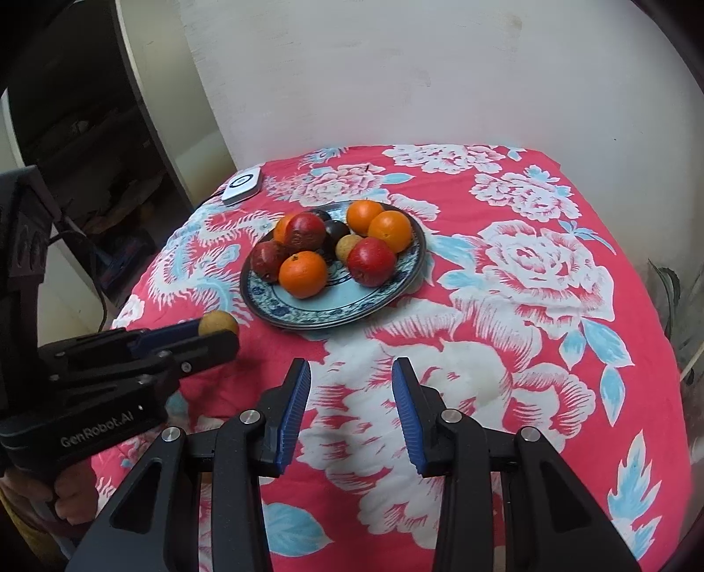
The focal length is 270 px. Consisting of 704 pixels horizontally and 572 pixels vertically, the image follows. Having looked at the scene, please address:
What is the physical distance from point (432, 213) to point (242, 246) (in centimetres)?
19.7

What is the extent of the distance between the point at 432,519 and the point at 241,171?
0.56 metres

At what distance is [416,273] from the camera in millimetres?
168

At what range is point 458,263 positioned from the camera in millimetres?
187

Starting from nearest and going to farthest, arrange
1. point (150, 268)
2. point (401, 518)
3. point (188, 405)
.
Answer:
point (401, 518)
point (188, 405)
point (150, 268)

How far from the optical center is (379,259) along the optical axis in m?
0.17

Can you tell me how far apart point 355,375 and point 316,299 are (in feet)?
0.21

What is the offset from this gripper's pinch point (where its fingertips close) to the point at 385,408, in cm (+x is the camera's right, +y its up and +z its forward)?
(1.6, -2.2, 0.4)

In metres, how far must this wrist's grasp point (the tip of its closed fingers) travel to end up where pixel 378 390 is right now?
0.02

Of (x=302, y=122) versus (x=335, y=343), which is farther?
(x=302, y=122)

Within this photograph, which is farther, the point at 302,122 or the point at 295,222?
the point at 302,122

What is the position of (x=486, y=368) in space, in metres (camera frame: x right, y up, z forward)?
(0.074, -0.040, 0.133)

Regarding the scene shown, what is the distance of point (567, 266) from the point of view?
0.534ft

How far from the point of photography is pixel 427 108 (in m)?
0.32

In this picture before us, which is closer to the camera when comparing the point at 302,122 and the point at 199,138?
the point at 302,122

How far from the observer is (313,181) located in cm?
33.8

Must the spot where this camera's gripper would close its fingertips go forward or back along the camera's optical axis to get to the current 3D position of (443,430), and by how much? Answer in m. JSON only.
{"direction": "back", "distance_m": 0.057}

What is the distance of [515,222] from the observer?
8.24 inches

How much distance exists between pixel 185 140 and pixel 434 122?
4.690 feet

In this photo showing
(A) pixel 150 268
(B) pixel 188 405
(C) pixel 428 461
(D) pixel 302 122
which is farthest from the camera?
(D) pixel 302 122

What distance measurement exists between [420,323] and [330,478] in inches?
3.97

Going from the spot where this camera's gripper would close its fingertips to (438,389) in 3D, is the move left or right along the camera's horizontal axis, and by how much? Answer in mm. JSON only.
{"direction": "right", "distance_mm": 44}

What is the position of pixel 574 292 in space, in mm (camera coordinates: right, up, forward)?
(160, 3, 147)

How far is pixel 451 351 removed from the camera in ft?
0.48

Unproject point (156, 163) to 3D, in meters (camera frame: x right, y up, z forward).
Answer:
(-2.114, 1.433, 2.082)

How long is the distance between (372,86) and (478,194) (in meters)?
0.24

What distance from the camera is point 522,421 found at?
109mm
